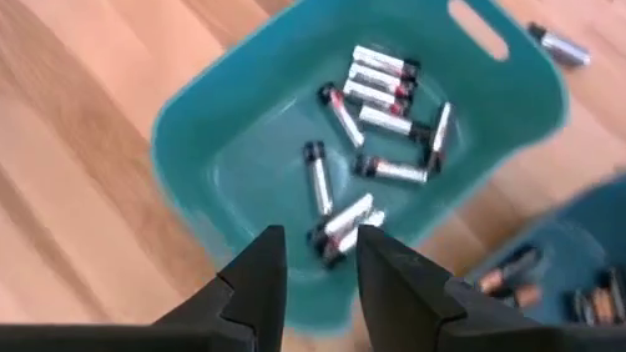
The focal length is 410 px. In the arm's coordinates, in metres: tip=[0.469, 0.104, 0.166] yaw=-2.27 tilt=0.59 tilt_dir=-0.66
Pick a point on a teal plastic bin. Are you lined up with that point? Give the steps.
Teal plastic bin: pixel (237, 122)
Where the gripper would land: (300, 259)
Gap right in the picture ≈ -0.042 m
Gap up in the picture ≈ 0.092 m
Picture right, in the arm's axes = (cos(yaw), sin(yaw)) = (cos(-2.27), sin(-2.27)) = (-0.644, -0.765)
Picture up, in the arm's axes = (-sin(yaw), cos(yaw)) = (0.765, -0.644)
Move = gap right × picture right + gap up × picture up = -0.042 × (-0.644, -0.765) + 0.092 × (0.765, -0.644) = (0.097, -0.027) m
Target = tip + move = (0.469, 0.104) + (0.097, -0.027) = (0.566, 0.077) m
Length of the move = √(0.097² + (-0.027)²) = 0.101 m
Lined up (within 0.02 m)? 0.101 ≥ 0.02, so no
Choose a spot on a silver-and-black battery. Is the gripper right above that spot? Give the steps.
Silver-and-black battery: pixel (372, 166)
Where the gripper would land: (300, 259)
Gap right in the picture ≈ 0.049 m
Gap up in the picture ≈ 0.060 m
Picture right, in the arm's axes = (cos(yaw), sin(yaw)) = (cos(-2.27), sin(-2.27)) = (-0.644, -0.765)
Picture up, in the arm's axes = (-sin(yaw), cos(yaw)) = (0.765, -0.644)
Move = gap right × picture right + gap up × picture up = 0.049 × (-0.644, -0.765) + 0.060 × (0.765, -0.644) = (0.014, -0.076) m
Target = tip + move = (0.469, 0.104) + (0.014, -0.076) = (0.483, 0.028) m
Length of the move = √(0.014² + (-0.076)²) = 0.077 m
Lined up (within 0.02 m)? 0.077 ≥ 0.02, so no
